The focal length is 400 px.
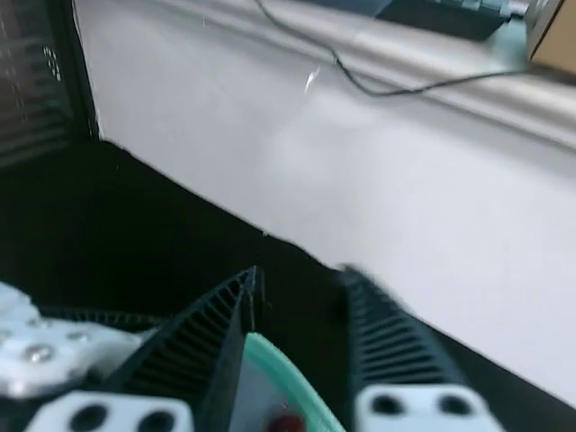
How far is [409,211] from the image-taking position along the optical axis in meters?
0.370

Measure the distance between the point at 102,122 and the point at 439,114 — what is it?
529 millimetres

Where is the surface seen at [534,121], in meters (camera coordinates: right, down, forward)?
(0.150, -0.060, 0.258)

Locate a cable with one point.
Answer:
[382, 94]

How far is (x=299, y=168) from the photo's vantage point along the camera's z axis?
0.426 meters

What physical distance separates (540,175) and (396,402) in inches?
10.50

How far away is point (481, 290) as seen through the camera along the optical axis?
0.372 metres

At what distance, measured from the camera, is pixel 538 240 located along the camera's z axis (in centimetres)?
31.5

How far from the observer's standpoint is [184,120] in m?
0.511

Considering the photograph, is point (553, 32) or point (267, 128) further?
point (267, 128)

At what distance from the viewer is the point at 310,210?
0.449 metres

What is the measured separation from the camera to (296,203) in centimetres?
45.7

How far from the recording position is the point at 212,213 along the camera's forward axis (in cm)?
53.6

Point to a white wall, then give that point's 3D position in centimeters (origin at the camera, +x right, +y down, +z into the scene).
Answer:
(360, 162), at (5.9, -5.0, 37.4)

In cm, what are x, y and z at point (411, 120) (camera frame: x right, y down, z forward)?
(9.1, -7.6, 32.3)

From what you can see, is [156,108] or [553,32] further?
[156,108]

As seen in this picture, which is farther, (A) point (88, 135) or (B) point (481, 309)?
(A) point (88, 135)

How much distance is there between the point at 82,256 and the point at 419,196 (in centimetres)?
36.5
